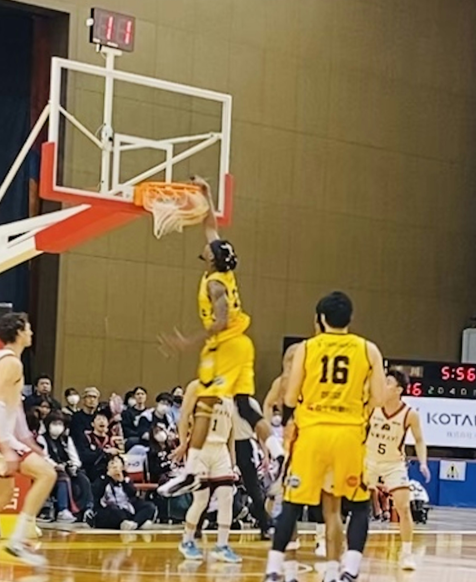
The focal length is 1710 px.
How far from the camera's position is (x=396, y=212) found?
2924cm

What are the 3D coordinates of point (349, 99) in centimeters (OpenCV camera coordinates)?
(184, -317, 2833)

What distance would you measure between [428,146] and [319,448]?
65.6 ft

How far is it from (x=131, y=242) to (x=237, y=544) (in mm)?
10198

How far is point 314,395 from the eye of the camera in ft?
33.7

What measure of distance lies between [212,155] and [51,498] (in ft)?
25.6

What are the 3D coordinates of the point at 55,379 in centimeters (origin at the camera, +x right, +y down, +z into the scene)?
(-262, 127, 2450)

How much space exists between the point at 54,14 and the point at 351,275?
705 centimetres

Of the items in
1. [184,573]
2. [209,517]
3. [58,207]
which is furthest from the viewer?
[58,207]

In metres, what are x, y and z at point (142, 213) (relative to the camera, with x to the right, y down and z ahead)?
(-0.96, -0.78, 17.22)

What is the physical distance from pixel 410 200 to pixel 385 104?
68.4 inches

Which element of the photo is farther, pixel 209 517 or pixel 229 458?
pixel 209 517

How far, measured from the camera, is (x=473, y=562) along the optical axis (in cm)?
1572

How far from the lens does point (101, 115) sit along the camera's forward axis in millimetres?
24060

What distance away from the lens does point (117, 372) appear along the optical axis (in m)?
25.2

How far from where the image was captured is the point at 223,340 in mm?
12876

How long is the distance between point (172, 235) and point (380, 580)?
13.7 m

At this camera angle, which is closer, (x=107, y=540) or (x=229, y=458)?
(x=229, y=458)

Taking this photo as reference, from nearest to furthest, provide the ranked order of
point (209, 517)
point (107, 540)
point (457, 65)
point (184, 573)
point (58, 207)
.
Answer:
point (184, 573) < point (107, 540) < point (209, 517) < point (58, 207) < point (457, 65)

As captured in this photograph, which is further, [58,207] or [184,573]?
[58,207]

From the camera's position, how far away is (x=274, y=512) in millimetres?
16125

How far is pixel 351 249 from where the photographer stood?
28.6 metres

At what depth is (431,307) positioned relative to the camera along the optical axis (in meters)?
29.8
